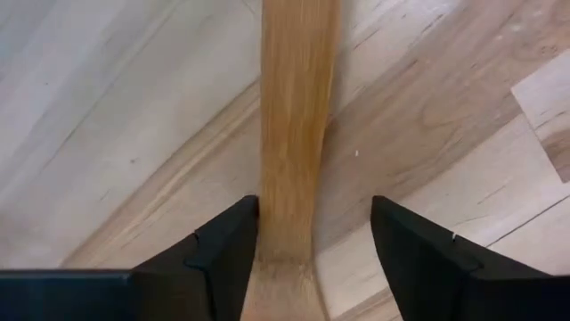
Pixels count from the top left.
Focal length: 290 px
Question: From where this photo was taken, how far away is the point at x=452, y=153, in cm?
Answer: 8.0

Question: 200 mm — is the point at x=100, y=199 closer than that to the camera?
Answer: yes

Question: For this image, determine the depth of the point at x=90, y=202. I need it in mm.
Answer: 99

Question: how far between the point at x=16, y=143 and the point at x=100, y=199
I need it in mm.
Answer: 30

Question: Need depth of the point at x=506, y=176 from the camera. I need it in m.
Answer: 0.084

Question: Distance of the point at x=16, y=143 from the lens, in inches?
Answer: 3.6

